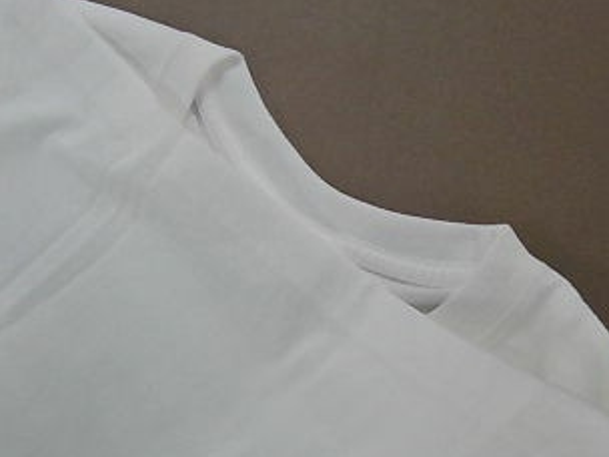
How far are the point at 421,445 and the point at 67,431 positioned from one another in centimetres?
14.8

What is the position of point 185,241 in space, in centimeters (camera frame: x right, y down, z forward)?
(-5.0, 0.6, 39.4)

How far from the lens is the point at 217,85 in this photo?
40.6cm

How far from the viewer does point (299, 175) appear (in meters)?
0.389

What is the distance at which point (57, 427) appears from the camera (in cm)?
39.0

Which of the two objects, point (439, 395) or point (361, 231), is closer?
point (439, 395)

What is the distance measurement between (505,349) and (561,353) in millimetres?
21

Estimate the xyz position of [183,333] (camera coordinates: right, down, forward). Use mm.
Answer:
(-49, 43, 384)

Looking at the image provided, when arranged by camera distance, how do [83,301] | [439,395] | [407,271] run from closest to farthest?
[439,395] → [407,271] → [83,301]

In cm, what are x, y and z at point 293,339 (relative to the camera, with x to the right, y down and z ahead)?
(-0.4, 4.5, 37.2)

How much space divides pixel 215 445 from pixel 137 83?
16.1cm

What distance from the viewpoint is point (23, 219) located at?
1.367 ft

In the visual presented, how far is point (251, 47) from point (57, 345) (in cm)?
15.3

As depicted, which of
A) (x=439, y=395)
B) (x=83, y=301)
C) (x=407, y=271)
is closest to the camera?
(x=439, y=395)

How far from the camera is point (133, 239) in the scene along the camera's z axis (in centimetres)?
40.2

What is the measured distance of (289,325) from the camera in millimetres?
373

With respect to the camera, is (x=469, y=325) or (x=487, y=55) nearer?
(x=469, y=325)

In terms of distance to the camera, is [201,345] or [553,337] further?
[201,345]

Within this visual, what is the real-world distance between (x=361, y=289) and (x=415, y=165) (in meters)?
0.057

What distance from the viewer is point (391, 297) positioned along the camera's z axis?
36.8 cm

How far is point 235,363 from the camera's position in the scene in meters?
0.376

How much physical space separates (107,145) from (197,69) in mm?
52

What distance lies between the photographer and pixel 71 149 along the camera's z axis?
1.370 ft
